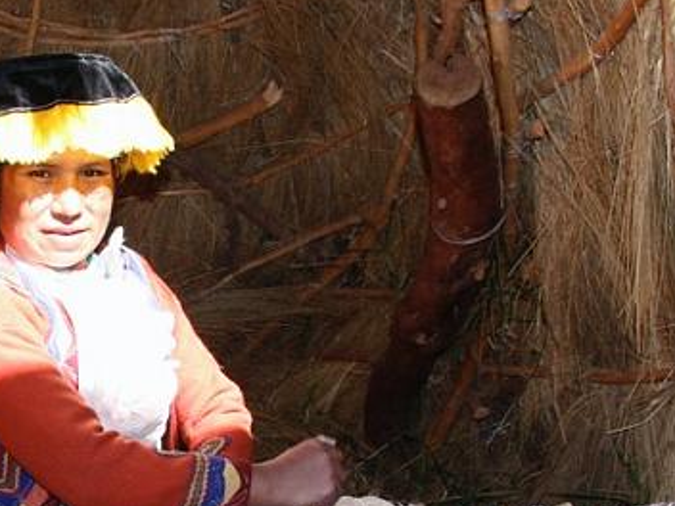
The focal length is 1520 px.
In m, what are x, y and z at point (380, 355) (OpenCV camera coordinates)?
(0.11, 0.26, 3.93)

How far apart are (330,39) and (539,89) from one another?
975mm

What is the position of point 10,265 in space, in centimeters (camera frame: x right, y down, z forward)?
(-54, 2, 246)

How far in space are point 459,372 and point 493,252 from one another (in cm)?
35

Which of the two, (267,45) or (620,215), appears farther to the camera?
(267,45)

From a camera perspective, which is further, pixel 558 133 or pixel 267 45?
pixel 267 45

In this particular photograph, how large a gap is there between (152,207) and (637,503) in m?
2.00

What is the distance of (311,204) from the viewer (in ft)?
14.6

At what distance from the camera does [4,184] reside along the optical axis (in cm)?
248

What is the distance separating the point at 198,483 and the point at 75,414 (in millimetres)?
246

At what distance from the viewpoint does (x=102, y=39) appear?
13.4 ft

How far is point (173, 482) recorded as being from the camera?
2386mm

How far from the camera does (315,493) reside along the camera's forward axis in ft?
8.45

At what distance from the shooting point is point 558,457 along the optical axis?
11.0 ft

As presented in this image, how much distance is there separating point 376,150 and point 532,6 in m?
1.16

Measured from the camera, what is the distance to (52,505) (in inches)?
96.2

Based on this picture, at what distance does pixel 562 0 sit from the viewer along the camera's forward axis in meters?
2.98

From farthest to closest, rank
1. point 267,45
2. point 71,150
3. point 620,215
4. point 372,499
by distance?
1. point 267,45
2. point 620,215
3. point 71,150
4. point 372,499

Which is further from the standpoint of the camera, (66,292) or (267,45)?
(267,45)

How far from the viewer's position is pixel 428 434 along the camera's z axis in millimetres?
3689

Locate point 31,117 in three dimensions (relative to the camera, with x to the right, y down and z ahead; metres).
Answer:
(-0.47, -0.21, 2.34)

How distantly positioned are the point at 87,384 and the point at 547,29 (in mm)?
1191

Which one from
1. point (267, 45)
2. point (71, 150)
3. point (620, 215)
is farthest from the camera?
point (267, 45)
